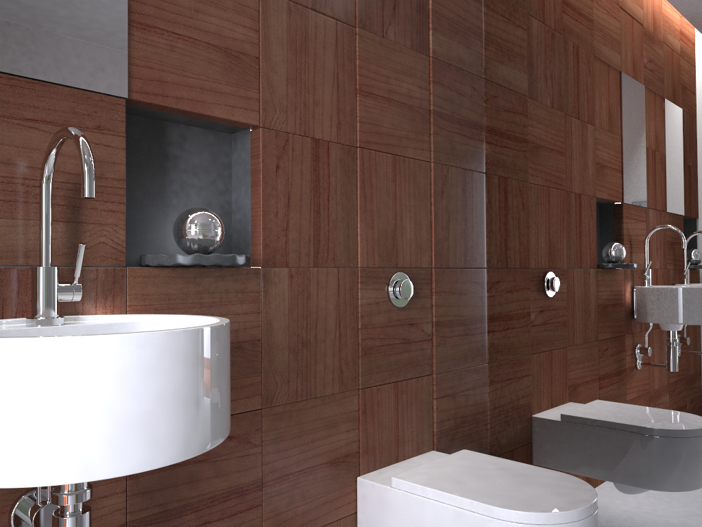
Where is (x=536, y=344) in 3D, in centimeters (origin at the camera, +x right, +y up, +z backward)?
(58, -25, -190)

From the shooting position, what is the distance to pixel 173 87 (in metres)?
1.22

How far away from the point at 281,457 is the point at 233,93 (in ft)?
2.71

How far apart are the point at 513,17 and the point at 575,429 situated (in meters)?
1.31

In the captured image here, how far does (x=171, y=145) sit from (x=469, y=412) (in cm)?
122

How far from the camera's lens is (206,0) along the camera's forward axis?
1285mm

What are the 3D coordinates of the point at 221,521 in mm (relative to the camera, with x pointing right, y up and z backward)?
(-274, -545, -1283)

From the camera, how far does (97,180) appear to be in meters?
1.11

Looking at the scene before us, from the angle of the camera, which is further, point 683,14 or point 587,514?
point 683,14

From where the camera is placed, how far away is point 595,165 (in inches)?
70.0

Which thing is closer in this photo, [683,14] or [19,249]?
[19,249]

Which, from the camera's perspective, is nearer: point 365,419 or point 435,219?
point 365,419

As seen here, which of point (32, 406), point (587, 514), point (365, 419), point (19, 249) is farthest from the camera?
point (365, 419)

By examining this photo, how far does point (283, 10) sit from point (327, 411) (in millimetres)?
971

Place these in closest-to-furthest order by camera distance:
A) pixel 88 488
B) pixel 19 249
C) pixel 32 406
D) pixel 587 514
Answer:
pixel 32 406
pixel 88 488
pixel 19 249
pixel 587 514

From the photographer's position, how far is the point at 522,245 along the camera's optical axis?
194 centimetres

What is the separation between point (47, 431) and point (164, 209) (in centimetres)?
72

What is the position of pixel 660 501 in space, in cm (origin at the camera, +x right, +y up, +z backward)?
(84, -65, -165)

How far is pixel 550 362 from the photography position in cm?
187

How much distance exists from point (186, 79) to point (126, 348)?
72cm

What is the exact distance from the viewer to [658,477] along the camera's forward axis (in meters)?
1.65

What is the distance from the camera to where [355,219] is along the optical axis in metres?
1.59

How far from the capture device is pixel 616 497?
173cm
